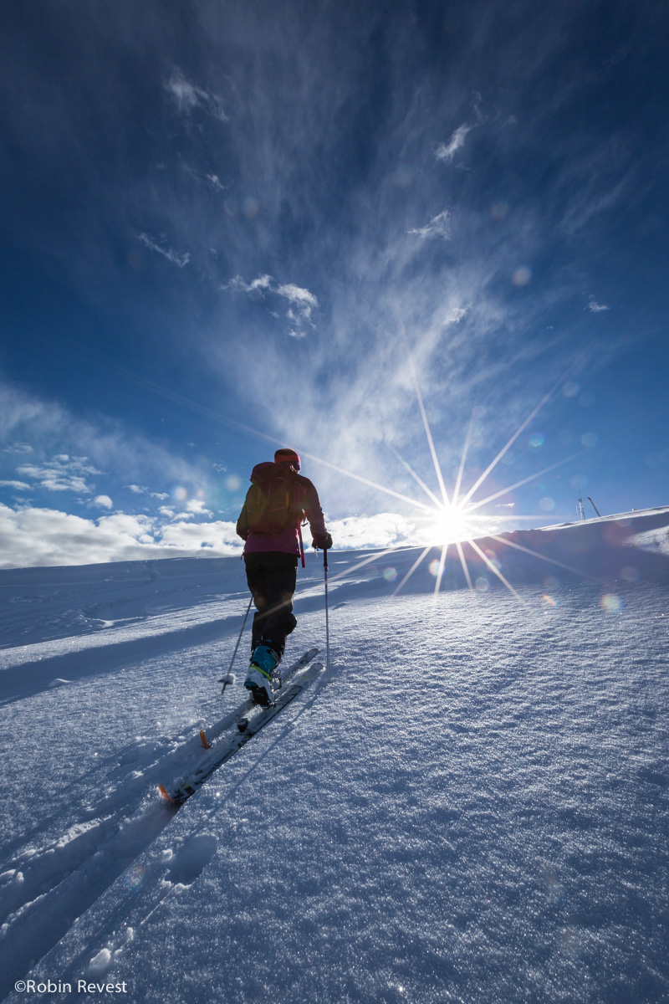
Of the ski boot at <262, 674> and the skier, the bigger one in real life is the skier.
Of the ski boot at <262, 674> and the ski pole at <326, 613>, the one sitting further away is the ski pole.
The black ski pant appears at a camera distance of 3.26 meters.
